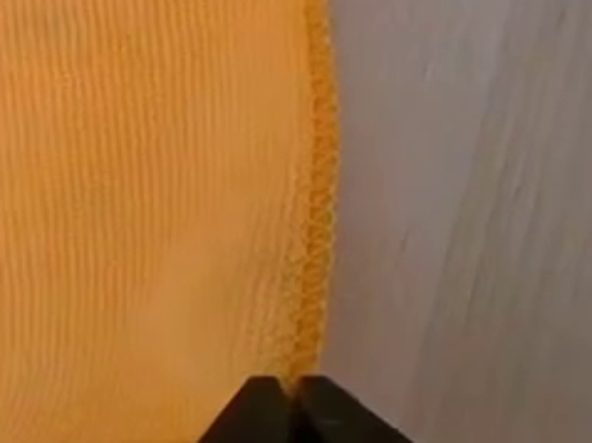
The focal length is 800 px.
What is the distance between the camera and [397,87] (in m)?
0.166

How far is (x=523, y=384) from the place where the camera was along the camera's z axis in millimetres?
162

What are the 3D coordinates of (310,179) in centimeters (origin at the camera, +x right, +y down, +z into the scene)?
(0.2, -0.8, 15.7)

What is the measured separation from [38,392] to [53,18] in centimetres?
7.3

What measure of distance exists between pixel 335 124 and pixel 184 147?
30 mm

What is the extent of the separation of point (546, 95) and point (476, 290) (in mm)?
41

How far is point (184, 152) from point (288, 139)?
0.020m

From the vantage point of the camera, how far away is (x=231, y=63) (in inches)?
6.21

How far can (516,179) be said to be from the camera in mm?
165

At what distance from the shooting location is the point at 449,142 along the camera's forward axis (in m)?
0.165

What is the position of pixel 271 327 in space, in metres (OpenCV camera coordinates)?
(-0.005, 0.020, 0.152)

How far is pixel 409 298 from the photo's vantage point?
16.3 centimetres

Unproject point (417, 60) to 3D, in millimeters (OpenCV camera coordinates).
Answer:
(23, -32, 167)

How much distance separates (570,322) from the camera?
0.164 meters

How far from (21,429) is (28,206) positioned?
0.043m

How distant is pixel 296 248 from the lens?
154 millimetres

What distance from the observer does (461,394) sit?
161mm

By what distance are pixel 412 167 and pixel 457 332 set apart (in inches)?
1.35
